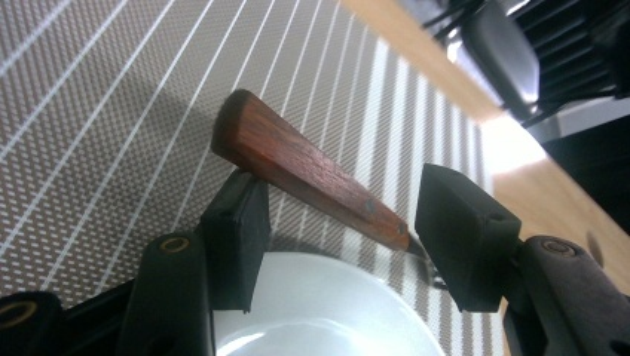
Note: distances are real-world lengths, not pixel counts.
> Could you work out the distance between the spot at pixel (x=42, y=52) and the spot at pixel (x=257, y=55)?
Measured point to point, the spot at pixel (x=42, y=52) and the spot at pixel (x=257, y=55) are 82 millimeters apart.
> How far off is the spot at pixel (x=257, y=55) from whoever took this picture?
Measured from the camera, the spot at pixel (x=257, y=55) is 155 millimeters away.
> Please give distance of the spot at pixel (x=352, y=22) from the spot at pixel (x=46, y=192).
Measured point to point, the spot at pixel (x=352, y=22) and the spot at pixel (x=46, y=192) are 188 millimeters apart.
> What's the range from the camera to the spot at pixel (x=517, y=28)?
In camera coordinates, the spot at pixel (x=517, y=28) has a depth of 1102 millimeters.
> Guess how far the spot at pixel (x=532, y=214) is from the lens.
The estimated depth of the spot at pixel (x=532, y=214) from the camera is 306 millimeters.
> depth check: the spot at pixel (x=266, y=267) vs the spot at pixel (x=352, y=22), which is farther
Given the spot at pixel (x=266, y=267) and the spot at pixel (x=352, y=22), the farther one from the lens is the spot at pixel (x=352, y=22).
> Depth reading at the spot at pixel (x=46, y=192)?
The spot at pixel (x=46, y=192) is at a depth of 93 millimeters.
